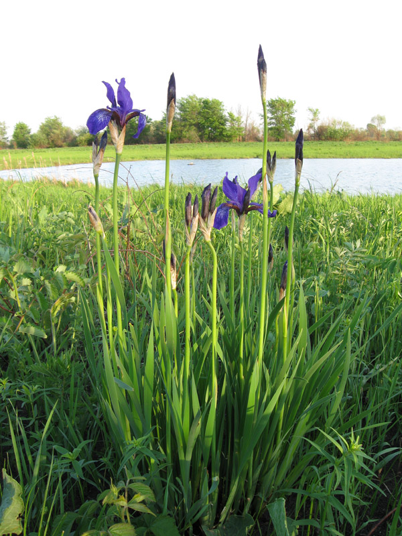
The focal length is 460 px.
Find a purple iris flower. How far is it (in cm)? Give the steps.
Pixel: (238, 200)
Edges: (214, 222), (260, 179)
Size in the image = sqrt((260 - 214)^2 + (222 - 179)^2) = 63 px
Real size: about 8.4 cm
Depth = focal length * real size / size in the image = 460 * 8.4 / 63 = 61.3 cm
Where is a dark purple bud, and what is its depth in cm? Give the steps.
Pixel: (261, 64)
Edges: (260, 45), (262, 88)
Size in the image = sqrt((262 - 260)^2 + (88 - 45)^2) = 43 px
Real size: about 5.0 cm
Depth = focal length * real size / size in the image = 460 * 5.0 / 43 = 53.5 cm
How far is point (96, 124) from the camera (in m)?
0.559
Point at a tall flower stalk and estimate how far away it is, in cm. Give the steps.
Pixel: (264, 203)
Edges: (259, 361), (262, 50)
Size in the image = sqrt((262 - 259)^2 + (361 - 50)^2) = 311 px
Real size: about 35.6 cm
Depth = focal length * real size / size in the image = 460 * 35.6 / 311 = 52.7 cm
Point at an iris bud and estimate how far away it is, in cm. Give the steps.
Pixel: (171, 102)
Edges: (169, 131), (172, 72)
Size in the image = sqrt((172 - 169)^2 + (131 - 72)^2) = 59 px
Real size: about 6.5 cm
Depth = focal length * real size / size in the image = 460 * 6.5 / 59 = 50.7 cm
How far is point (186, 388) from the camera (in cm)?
54.0
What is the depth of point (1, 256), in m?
0.844
